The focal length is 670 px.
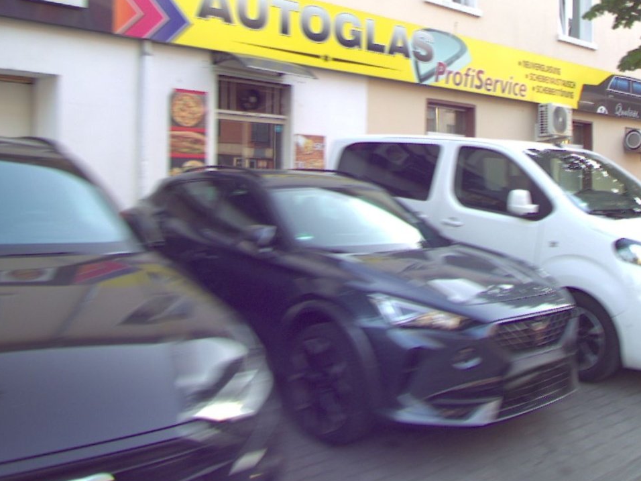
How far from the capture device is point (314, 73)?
370 inches

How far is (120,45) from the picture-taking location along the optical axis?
8586mm

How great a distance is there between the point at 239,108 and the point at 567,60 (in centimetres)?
835

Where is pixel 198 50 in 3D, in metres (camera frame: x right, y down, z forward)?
(-1.72, -2.57, 9.26)

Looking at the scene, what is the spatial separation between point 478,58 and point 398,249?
924 cm

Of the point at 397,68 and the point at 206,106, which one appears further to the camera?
the point at 397,68

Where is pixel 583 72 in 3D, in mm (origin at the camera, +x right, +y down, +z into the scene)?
(6088, -3730, 14893)

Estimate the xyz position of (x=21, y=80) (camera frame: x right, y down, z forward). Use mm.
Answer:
(-3840, -1988, 8609)

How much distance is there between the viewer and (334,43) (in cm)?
1048

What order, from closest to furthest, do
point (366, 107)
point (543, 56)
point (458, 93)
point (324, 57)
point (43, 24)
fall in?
point (43, 24) < point (324, 57) < point (366, 107) < point (458, 93) < point (543, 56)

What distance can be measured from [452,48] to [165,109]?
5.81 meters

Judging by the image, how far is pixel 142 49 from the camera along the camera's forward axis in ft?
28.6

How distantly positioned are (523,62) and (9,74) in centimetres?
976

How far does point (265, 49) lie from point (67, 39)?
2.77 metres

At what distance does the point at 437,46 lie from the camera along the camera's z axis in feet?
39.0

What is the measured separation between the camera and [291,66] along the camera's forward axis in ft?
30.7

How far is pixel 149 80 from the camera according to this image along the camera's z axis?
28.9ft

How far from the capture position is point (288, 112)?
10386 millimetres

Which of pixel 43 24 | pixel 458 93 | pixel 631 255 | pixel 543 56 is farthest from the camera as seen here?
pixel 543 56

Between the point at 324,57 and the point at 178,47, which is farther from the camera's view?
the point at 324,57

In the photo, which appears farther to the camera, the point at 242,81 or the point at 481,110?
the point at 481,110

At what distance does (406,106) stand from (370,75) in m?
0.99

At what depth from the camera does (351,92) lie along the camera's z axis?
11.0 metres
